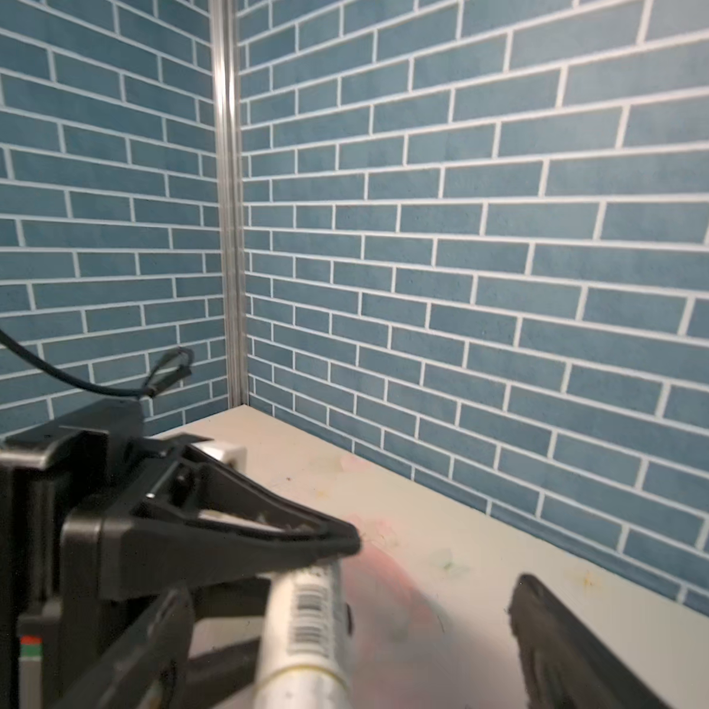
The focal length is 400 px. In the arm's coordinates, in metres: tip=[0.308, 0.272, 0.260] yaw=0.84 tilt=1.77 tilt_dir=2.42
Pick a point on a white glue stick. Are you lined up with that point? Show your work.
White glue stick: at (303, 651)
Spot straight below the gripper: (338, 671)
Gap right in the picture ≈ -0.009 m
Gap up in the picture ≈ 0.003 m
Picture right, in the arm's axes = (cos(yaw), sin(yaw)) = (cos(0.84), sin(0.84)) = (0.667, 0.745)
Picture up, in the arm's axes = (-sin(yaw), cos(yaw)) = (-0.745, 0.667)
Move = gap right × picture right + gap up × picture up = -0.009 × (0.667, 0.745) + 0.003 × (-0.745, 0.667) = (-0.008, -0.005) m
Goal = tip + move = (0.308, 0.272) + (-0.008, -0.005) = (0.300, 0.267) m
Distance to move = √((-0.008)² + (-0.005)²) = 0.009 m
Lined up (within 0.02 m)? 0.009 < 0.02, so yes
